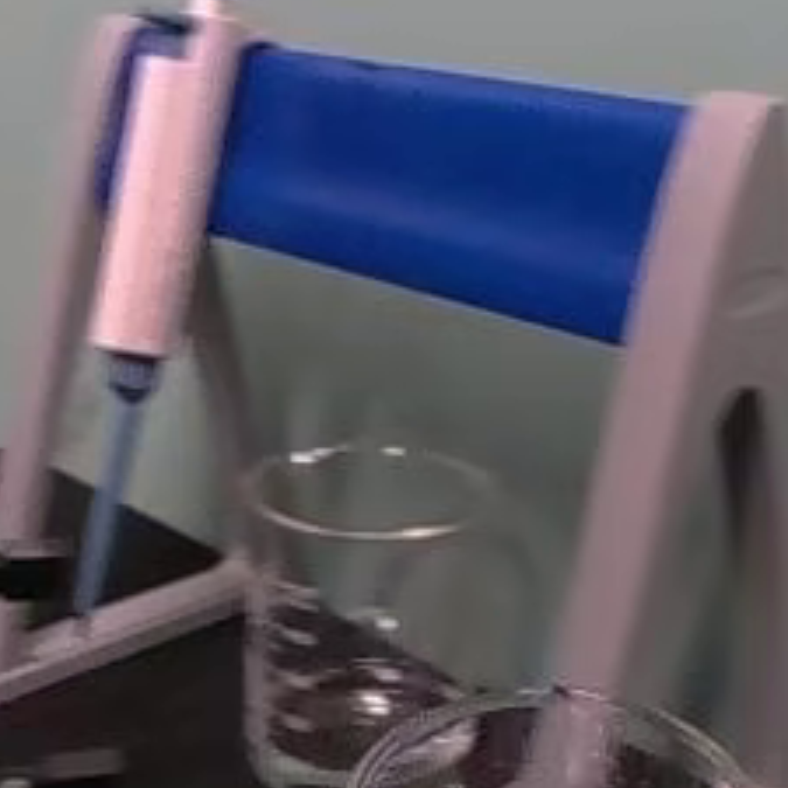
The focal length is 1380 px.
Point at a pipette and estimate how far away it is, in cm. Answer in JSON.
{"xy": [180, 96], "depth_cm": 46.9}
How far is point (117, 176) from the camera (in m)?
0.508
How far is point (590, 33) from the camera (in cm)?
49.6
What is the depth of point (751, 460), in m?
0.418
